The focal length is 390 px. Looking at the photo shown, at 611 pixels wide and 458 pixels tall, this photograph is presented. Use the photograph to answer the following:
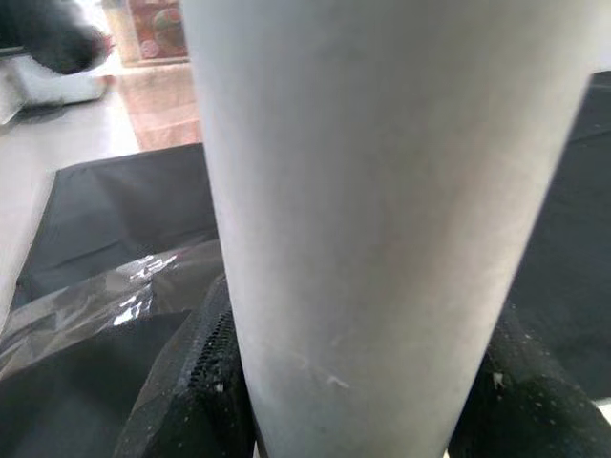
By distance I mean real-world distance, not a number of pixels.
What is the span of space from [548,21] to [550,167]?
1.9 cm

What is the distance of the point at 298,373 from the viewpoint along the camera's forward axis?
5.4cm

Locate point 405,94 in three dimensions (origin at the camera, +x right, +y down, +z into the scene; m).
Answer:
(0.010, -0.014, 0.041)

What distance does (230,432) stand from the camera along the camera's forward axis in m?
0.06

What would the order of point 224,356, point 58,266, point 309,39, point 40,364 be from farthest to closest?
1. point 58,266
2. point 40,364
3. point 224,356
4. point 309,39

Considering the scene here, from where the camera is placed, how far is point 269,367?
56mm

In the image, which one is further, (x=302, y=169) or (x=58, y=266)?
(x=58, y=266)

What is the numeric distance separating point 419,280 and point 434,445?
0.03 metres

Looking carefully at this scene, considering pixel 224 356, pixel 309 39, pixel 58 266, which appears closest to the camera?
pixel 309 39

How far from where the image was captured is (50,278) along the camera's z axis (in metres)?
0.26

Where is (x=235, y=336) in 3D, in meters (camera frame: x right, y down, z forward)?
(-0.012, 0.018, 0.065)

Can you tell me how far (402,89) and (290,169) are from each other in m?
0.02

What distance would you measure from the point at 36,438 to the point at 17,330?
0.264ft

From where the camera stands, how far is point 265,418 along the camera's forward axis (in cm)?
6.2

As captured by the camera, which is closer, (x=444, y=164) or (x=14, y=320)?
(x=444, y=164)

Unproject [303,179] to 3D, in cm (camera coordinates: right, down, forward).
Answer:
(-0.1, -0.6, 4.7)

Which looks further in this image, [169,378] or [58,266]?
[58,266]

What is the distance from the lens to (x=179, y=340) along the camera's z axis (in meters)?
0.07

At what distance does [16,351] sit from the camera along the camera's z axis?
205 millimetres

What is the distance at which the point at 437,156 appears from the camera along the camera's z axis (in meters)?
0.04

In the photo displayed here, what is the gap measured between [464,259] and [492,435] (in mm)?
29

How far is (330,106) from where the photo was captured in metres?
0.04
